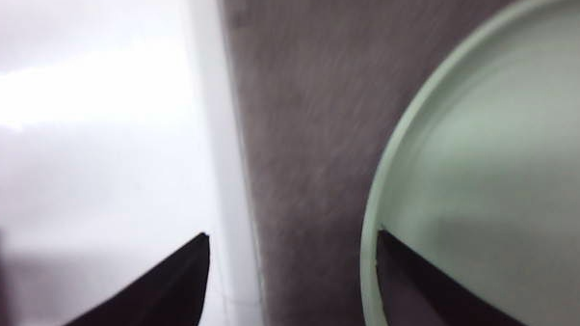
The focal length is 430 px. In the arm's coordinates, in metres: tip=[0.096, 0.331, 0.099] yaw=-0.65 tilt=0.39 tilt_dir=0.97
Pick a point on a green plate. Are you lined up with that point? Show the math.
Green plate: pixel (482, 186)
Spot straight below the gripper: (295, 210)
Error right in the image ≈ 0.082 m
Error up in the image ≈ 0.013 m
Image right, in the arm's axes = (cos(yaw), sin(yaw)) = (cos(-0.65), sin(-0.65)) = (0.796, -0.605)
Image up, in the arm's axes = (-sin(yaw), cos(yaw)) = (0.605, 0.796)
Move = error right × image right + error up × image up = 0.082 × (0.796, -0.605) + 0.013 × (0.605, 0.796) = (0.073, -0.039) m
Goal = tip + move = (0.096, 0.331) + (0.073, -0.039) = (0.169, 0.292) m
Distance to move = √(0.073² + (-0.039)²) = 0.083 m
Lined up (within 0.02 m)? 0.083 ≥ 0.02, so no
